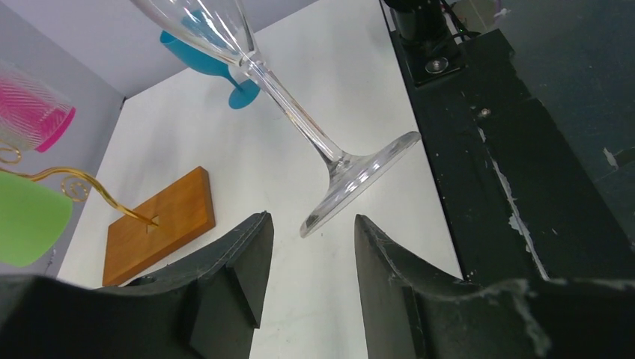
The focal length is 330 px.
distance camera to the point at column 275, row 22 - 30.0 inches
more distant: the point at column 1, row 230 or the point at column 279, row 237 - the point at column 279, row 237
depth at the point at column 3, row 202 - 11.6 inches
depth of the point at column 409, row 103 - 17.5 inches
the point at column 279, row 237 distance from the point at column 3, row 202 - 10.9 inches
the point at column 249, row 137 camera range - 22.0 inches
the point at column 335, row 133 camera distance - 18.8 inches
